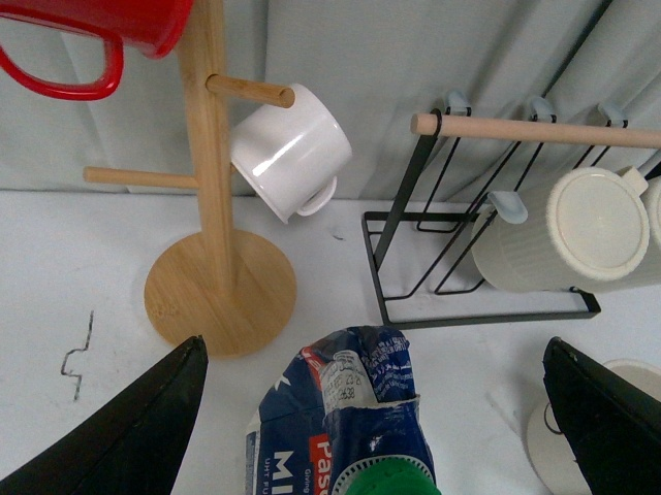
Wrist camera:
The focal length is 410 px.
Compute the norm of the vector from pixel <312, 239> to the wooden mug tree near <214, 186>.
185 mm
which is deeper the wooden mug tree near <214, 186> or pixel <339, 54>
pixel <339, 54>
From this vantage point, how far off is pixel <574, 85>?
339 mm
If I'm looking through this camera, how far away is pixel <133, 202>?
410 mm
For this photo, is pixel <218, 144> or pixel <99, 420> closer to the camera?
pixel <99, 420>
